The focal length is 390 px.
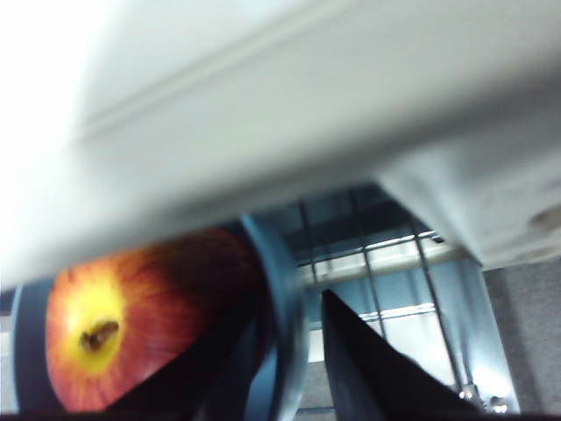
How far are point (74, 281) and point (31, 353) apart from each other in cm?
4.4

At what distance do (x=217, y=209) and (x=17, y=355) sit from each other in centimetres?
12.3

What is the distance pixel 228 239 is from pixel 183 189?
6.4 cm

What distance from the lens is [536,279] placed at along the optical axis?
0.620 feet

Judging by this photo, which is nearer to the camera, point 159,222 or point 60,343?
point 159,222

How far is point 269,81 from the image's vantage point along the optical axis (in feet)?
0.17

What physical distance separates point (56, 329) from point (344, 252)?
12.3 cm

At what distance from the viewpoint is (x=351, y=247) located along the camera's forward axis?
7.59 inches

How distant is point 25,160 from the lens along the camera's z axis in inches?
2.51

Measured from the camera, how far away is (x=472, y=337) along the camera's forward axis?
0.18m

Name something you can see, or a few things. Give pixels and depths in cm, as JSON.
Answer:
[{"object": "apple", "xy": [131, 324], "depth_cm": 11.1}]

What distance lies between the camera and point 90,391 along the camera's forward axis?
0.11 m

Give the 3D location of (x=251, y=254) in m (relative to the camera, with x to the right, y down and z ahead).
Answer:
(-0.011, 0.014, 0.124)

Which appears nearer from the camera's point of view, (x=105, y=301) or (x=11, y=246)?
(x=11, y=246)

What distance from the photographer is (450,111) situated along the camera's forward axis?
1.92 inches

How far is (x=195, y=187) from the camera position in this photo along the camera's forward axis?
61 mm

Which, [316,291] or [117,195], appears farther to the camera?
[316,291]

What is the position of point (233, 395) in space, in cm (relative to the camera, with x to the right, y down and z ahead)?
(-1.2, 4.3, 9.2)
